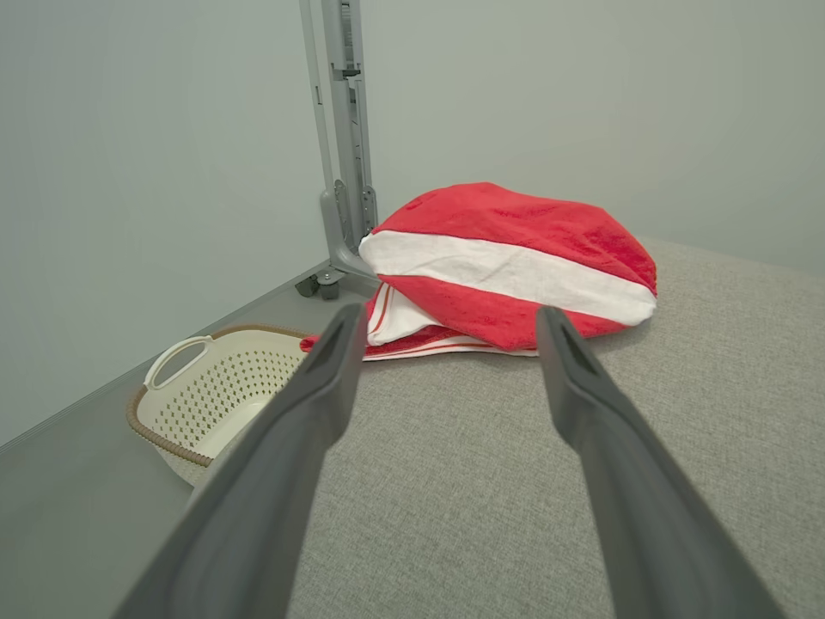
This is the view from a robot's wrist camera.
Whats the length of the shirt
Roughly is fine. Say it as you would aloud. Two hundred fourteen millimetres
